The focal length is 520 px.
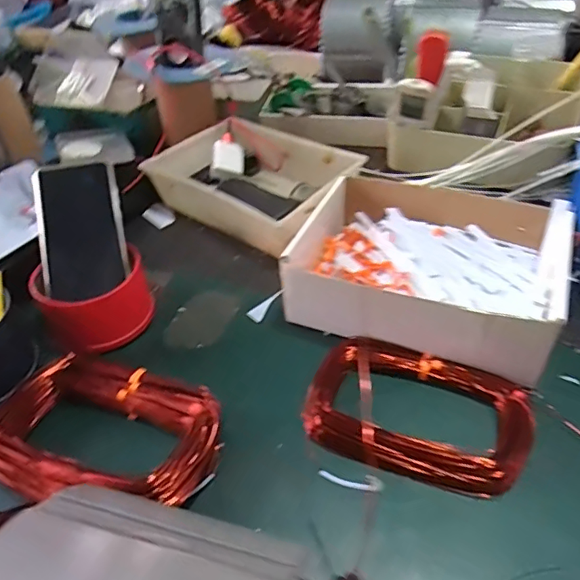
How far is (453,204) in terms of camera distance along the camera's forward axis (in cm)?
56.8

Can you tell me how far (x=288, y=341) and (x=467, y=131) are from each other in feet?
1.27

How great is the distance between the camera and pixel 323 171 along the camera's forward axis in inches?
27.18

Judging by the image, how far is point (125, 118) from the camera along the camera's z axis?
80.4 cm

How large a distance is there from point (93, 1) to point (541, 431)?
137.5cm

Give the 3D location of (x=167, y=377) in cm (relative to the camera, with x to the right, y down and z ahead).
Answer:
(-10.9, 7.7, 46.0)

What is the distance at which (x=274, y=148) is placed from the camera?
72.8 centimetres

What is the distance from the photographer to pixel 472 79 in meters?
0.68

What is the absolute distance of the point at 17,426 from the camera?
1.437 ft

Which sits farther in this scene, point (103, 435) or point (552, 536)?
point (103, 435)

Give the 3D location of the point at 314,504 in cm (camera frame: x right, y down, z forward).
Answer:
(1.8, 16.0, 38.7)

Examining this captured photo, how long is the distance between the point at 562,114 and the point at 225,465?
23.69 inches

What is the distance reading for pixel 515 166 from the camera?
641 millimetres

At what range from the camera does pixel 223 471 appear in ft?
1.35

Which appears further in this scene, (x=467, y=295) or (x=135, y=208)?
(x=135, y=208)

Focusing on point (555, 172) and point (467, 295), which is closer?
point (467, 295)

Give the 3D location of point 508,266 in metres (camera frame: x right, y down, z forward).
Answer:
(0.216, -0.023, 0.515)

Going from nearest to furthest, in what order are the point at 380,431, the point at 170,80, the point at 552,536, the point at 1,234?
1. the point at 552,536
2. the point at 380,431
3. the point at 1,234
4. the point at 170,80

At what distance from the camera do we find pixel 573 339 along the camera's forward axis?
0.49m

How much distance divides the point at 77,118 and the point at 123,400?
55.2cm

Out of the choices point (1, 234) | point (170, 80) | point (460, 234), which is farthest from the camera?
point (170, 80)

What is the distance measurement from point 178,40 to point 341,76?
27.9 centimetres

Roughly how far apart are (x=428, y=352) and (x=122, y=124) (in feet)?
1.96
